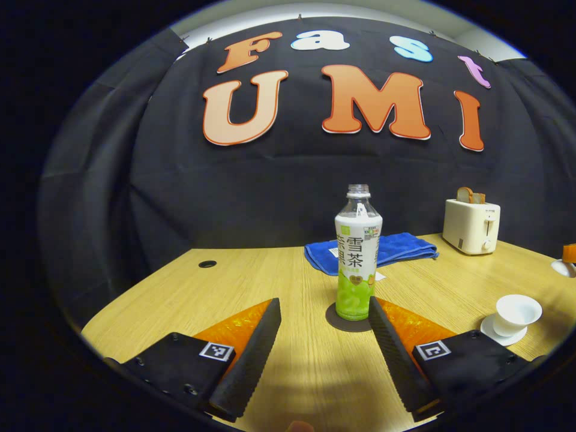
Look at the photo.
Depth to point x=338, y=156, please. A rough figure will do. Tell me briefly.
Point x=338, y=156 appears at a camera distance of 46cm.

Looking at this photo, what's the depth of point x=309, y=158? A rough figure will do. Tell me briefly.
Point x=309, y=158 has a depth from the camera of 47cm.

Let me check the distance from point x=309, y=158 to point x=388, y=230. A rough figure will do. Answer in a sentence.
The vector from point x=309, y=158 to point x=388, y=230 has a length of 32cm.

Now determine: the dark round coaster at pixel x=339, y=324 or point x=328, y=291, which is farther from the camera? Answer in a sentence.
When the dark round coaster at pixel x=339, y=324 and point x=328, y=291 are compared by camera distance, the farther is point x=328, y=291.

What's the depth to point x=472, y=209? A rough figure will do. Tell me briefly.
From the viewpoint of this photo, point x=472, y=209 is 28cm away.

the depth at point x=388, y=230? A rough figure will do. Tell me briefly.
Along the camera's viewing axis, point x=388, y=230 is 50cm out.

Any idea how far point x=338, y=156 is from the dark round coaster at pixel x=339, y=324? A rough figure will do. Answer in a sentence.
The direct distance between point x=338, y=156 and the dark round coaster at pixel x=339, y=324 works out to 43cm.

